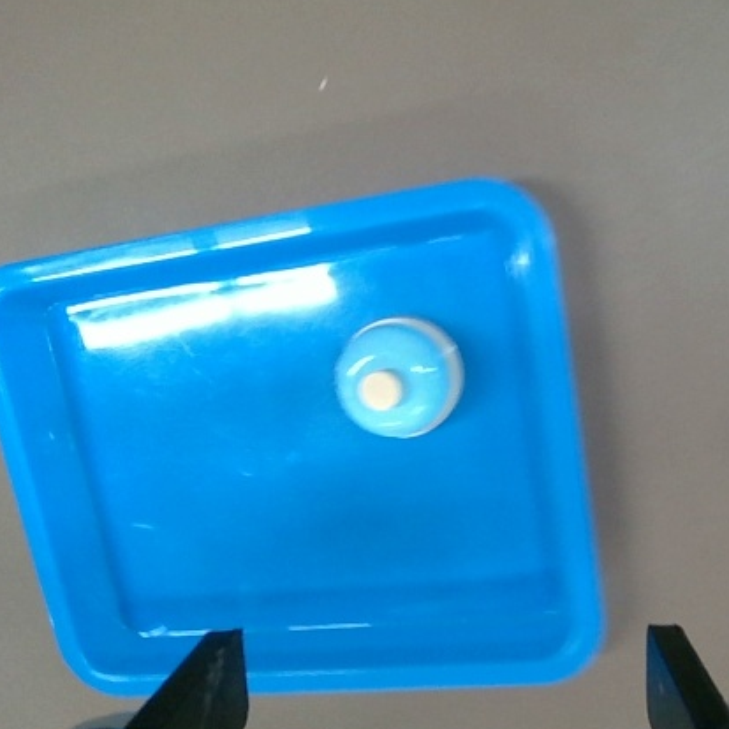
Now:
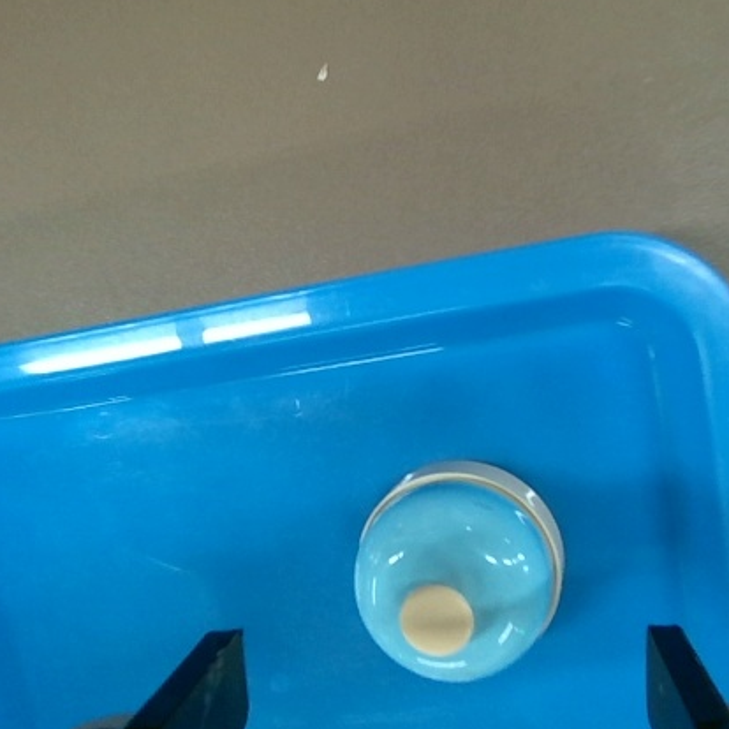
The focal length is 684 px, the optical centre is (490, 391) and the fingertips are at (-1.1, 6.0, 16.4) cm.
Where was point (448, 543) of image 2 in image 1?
[388, 355]
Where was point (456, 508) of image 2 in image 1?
[394, 337]
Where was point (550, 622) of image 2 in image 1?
[452, 409]
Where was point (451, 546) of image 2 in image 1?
[390, 354]
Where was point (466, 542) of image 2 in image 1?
[398, 355]
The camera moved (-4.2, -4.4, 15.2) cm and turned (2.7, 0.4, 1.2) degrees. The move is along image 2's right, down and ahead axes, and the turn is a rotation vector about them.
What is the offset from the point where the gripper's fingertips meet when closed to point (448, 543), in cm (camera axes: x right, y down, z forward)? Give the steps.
Same point in image 1: (388, 355)
Lens distortion: small
Without the rotation = (388, 355) rotated by (-2.7, -0.4, -1.2) degrees = (383, 389)
Shift in y = 389 - 543 = -154 px
Pixels from centre = 389 - 391 = -2 px
Depth = (focal length × move down - pixels from centre × move ahead) / shift = (684 × (-4.4) - (-2) × 15.2) / (-154) = (-3009.6 - (-30.4)) / (-154) = -2979.2 / (-154) = 19.3 cm
Right of the camera = (x - centre x) × depth / focal length = (448 - 490) × 19.3 / 684 = -1.2 cm
Down from the camera = (y - centre y) × depth / focal length = (543 - 391) × 19.3 / 684 = 4.3 cm
Offset = (right, down, depth) - fingertips = (-1.2, 4.3, 19.3) - (-1.1, 6.0, 16.4) = (-0.1, -1.7, 2.9) cm
Between the fingers? no
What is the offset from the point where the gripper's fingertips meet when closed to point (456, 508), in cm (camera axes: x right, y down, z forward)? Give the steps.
Same point in image 1: (394, 337)
Lens distortion: small
Without the rotation = (394, 337) rotated by (-2.7, -0.4, -1.2) degrees = (389, 371)
Shift in y = 371 - 508 = -137 px
Pixels from centre = 371 - 391 = -20 px
Depth = (focal length × move down - pixels from centre × move ahead) / shift = (684 × (-4.4) - (-20) × 15.2) / (-137) = (-3009.6 - (-304)) / (-137) = -2705.6 / (-137) = 19.7 cm
Right of the camera = (x - centre x) × depth / focal length = (456 - 490) × 19.7 / 684 = -1.0 cm
Down from the camera = (y - centre y) × depth / focal length = (508 - 391) × 19.7 / 684 = 3.4 cm
Offset = (right, down, depth) - fingertips = (-1.0, 3.4, 19.7) - (-1.1, 6.0, 16.4) = (0.1, -2.6, 3.3) cm
Between the fingers? no
